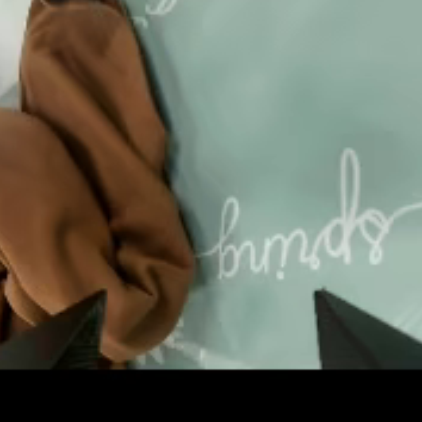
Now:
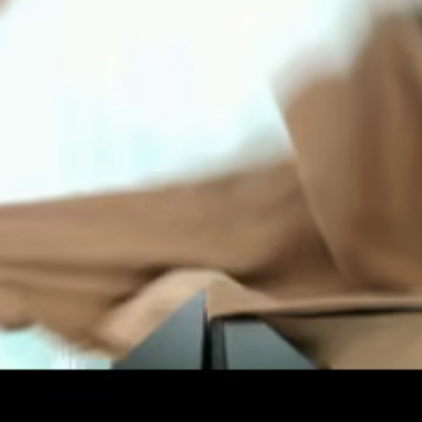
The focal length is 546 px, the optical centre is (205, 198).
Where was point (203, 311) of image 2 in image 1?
moved
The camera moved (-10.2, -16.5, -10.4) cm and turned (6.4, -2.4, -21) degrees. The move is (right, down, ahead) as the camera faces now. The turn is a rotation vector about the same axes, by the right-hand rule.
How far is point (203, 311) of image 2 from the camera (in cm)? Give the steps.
Match in image 1: it moved, so can't triangulate
Depth ≈ 17.3 cm
